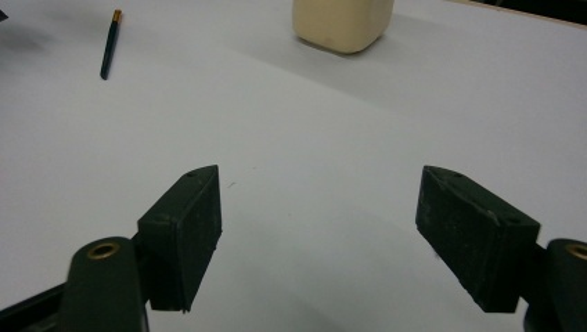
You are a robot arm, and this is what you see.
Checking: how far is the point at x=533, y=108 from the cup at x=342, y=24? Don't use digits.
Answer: seventeen centimetres
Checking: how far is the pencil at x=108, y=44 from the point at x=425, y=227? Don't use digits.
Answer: thirty-four centimetres
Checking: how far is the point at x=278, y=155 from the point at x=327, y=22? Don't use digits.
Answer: fifteen centimetres
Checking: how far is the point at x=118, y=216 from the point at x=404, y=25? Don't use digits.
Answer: thirty-four centimetres
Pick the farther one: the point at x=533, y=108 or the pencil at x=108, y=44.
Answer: the pencil at x=108, y=44
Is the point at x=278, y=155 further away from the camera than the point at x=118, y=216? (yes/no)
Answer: yes
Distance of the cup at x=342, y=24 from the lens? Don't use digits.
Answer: twenty-seven centimetres
